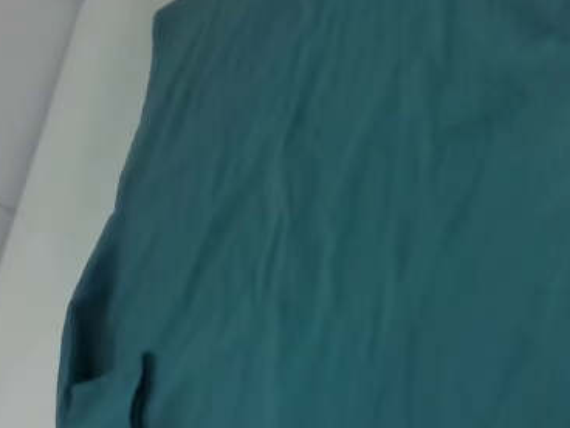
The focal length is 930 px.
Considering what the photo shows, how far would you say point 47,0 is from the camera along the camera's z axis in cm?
137.3

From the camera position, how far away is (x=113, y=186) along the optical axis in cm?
85.4

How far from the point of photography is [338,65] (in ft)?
1.803

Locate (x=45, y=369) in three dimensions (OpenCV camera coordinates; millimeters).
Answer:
(-200, 131, 794)

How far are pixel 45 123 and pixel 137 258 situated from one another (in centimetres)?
62.6

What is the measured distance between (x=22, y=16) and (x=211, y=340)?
0.925 metres

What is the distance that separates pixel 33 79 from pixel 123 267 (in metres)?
0.664

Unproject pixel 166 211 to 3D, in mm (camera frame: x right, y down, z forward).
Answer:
(-86, -1, 692)

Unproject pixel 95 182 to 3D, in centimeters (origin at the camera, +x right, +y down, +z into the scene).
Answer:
(-18.2, -3.0, 91.9)

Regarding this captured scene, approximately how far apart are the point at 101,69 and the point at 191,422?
2.217 ft

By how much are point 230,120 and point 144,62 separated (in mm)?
309

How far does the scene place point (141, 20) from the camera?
1.035 meters

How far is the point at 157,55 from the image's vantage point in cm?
90.6

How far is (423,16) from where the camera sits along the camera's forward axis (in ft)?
1.594

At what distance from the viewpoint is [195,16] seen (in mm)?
851

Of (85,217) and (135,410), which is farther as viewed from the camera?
(85,217)

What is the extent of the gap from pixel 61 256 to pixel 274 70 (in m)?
0.375

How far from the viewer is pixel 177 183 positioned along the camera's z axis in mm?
698

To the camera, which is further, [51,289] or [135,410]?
[51,289]

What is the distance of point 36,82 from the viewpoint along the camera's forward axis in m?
1.311
